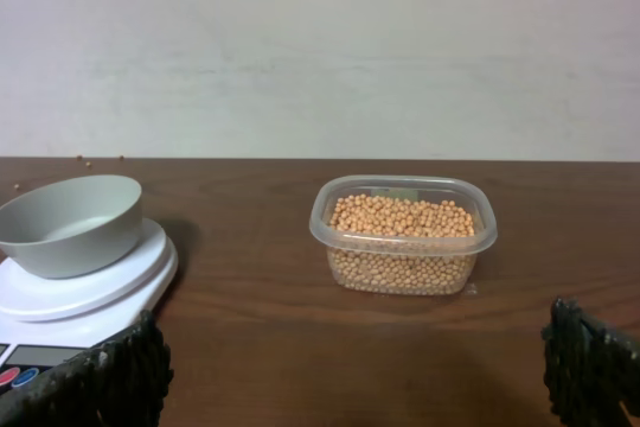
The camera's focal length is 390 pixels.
distance from fingertips to the white scale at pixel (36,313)? (Unit: cm)
Around 31.5 centimetres to the white scale.
whats the distance gripper tips -> the red button
(Unit: cm)
Close to 30.4 centimetres.
Q: lateral offset of the bowl at pixel (70,239) from the end effector's fingertips. (Unit: cm)
Looks like 21.5 centimetres to the left.
I need the approach-axis distance from the fingertips to the bowl at pixel (70,239). (Unit: cm)
It's 18.5 centimetres.
